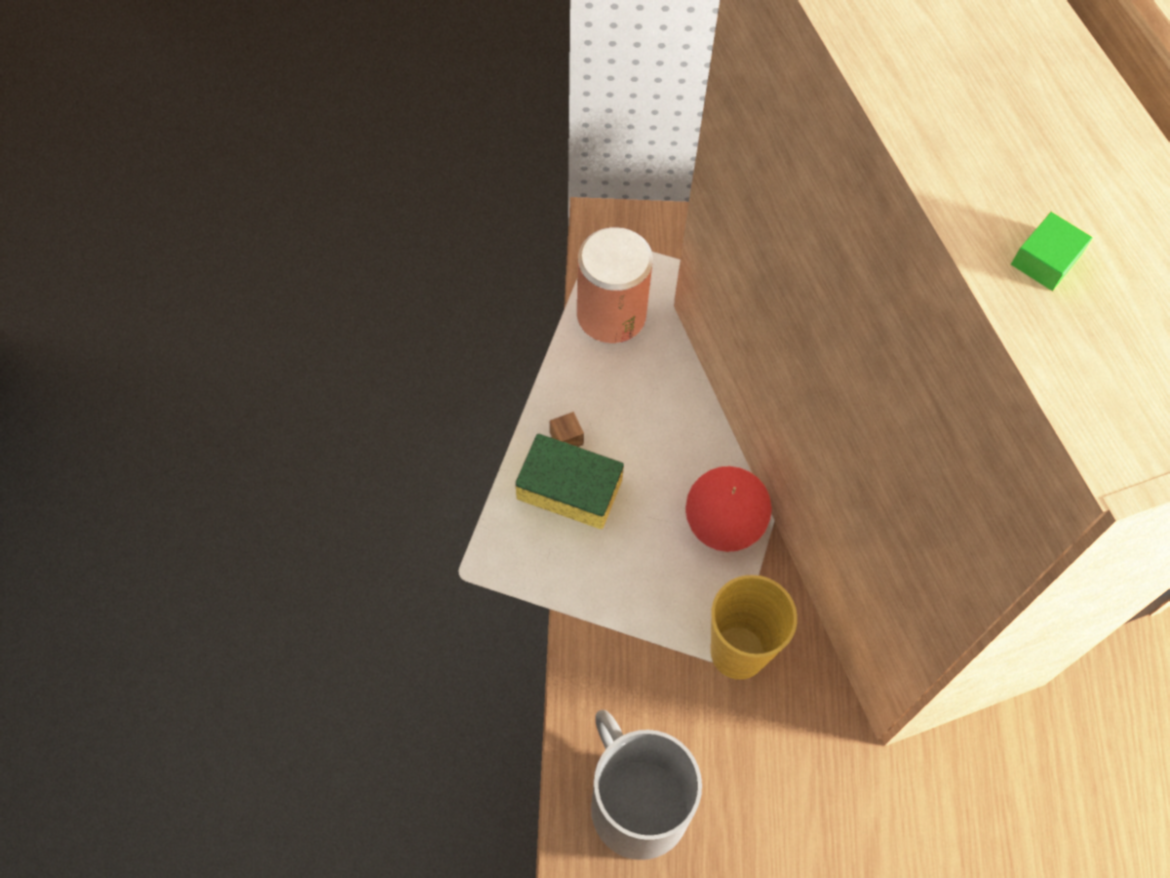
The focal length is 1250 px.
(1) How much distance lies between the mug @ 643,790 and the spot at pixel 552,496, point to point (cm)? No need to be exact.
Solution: 28 centimeters
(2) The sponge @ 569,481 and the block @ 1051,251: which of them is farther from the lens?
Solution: the sponge
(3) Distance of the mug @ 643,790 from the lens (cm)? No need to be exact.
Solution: 111 centimeters
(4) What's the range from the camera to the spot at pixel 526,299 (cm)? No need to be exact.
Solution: 220 centimeters
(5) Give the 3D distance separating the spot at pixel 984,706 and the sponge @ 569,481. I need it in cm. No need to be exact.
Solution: 43 centimeters
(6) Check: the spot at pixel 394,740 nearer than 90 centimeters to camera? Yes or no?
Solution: no
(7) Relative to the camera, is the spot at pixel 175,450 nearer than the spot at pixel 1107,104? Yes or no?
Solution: no
